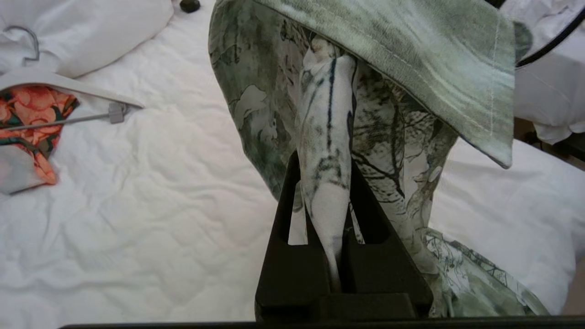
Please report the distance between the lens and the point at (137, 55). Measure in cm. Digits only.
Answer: 83.1
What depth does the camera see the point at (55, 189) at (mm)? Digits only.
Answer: 602
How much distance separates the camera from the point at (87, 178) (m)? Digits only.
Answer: 0.613
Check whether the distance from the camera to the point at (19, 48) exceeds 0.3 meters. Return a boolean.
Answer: True
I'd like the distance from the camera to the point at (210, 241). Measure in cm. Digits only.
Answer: 50.2
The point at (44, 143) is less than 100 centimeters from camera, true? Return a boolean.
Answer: True
